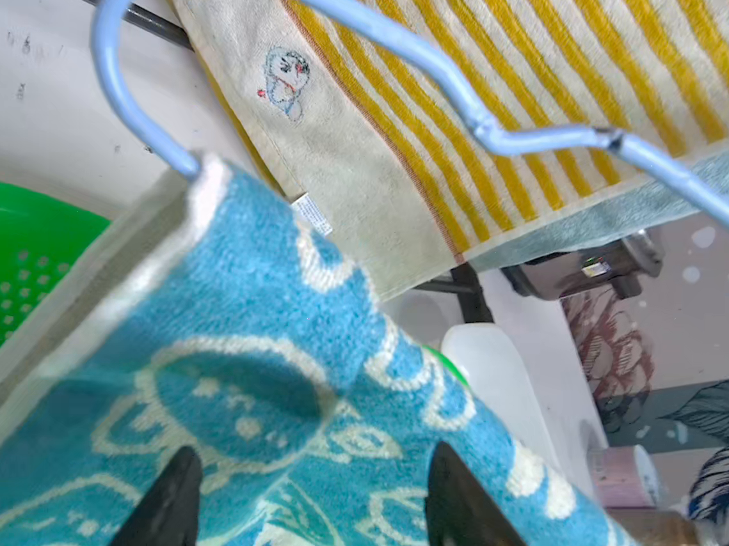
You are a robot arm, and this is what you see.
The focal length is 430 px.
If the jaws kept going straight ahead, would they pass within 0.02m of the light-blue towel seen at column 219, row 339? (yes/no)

no

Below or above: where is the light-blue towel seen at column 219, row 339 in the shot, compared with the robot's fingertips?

above

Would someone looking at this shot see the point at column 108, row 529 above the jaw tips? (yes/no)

no

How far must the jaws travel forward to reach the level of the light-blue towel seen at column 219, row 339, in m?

0.009m

